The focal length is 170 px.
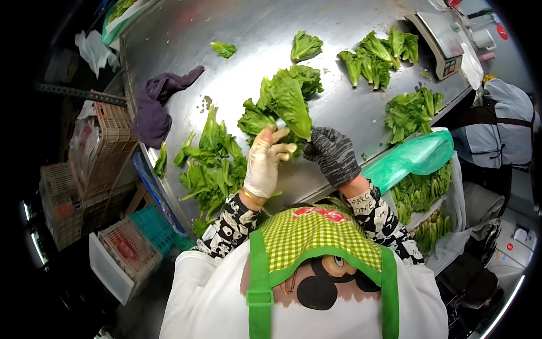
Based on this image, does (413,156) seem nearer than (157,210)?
Yes

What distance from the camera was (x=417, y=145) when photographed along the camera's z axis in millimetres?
373

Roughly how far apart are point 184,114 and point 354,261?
532 mm

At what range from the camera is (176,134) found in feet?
1.446

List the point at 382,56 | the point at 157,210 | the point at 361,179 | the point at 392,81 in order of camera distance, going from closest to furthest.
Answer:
the point at 361,179
the point at 382,56
the point at 392,81
the point at 157,210

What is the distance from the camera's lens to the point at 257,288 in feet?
0.548

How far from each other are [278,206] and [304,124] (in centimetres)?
25.9

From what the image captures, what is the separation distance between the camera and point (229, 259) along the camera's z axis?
9.69 inches

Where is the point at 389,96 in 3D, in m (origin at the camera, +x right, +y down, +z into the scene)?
(0.347, -0.240, 0.434)

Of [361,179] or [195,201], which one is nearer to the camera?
[361,179]

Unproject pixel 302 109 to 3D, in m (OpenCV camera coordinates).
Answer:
(0.039, -0.111, 0.292)

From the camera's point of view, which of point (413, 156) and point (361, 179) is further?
point (413, 156)

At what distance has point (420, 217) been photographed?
1.522 ft

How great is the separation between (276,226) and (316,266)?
11.3 cm

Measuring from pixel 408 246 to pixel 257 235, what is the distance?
296 millimetres

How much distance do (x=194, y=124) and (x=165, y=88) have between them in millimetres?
151

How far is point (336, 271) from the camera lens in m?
0.196

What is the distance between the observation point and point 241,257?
0.802ft

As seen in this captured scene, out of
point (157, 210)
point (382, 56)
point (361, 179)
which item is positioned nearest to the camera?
point (361, 179)

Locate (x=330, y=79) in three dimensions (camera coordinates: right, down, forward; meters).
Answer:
(0.143, -0.264, 0.428)

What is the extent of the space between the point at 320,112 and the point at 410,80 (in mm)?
384

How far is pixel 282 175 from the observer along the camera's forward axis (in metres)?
0.465

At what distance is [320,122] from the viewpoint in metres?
0.449
